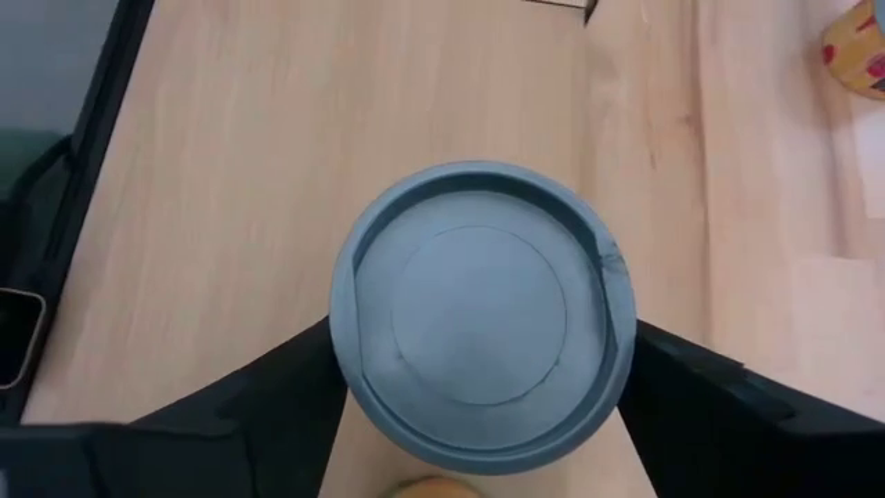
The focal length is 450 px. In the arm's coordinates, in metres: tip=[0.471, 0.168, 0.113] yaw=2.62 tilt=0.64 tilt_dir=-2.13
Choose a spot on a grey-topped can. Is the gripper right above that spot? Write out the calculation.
Grey-topped can: at (481, 316)
Where the gripper would land: (483, 329)
Offset right in the image ≈ -0.001 m
Offset up in the image ≈ 0.002 m
Image right, in the arm's axes = (cos(yaw), sin(yaw)) = (cos(2.62), sin(2.62)) = (-0.867, 0.498)
Image up, in the arm's axes = (-sin(yaw), cos(yaw)) = (-0.498, -0.867)
Move = offset right × image right + offset up × image up = -0.001 × (-0.867, 0.498) + 0.002 × (-0.498, -0.867) = (0.000, -0.002) m
New position = tip + move = (0.471, 0.168) + (0.000, -0.002) = (0.471, 0.166) m
Distance to move = √(0.000² + (-0.002)²) = 0.002 m
Lined up (within 0.02 m)? 0.002 < 0.02, so yes
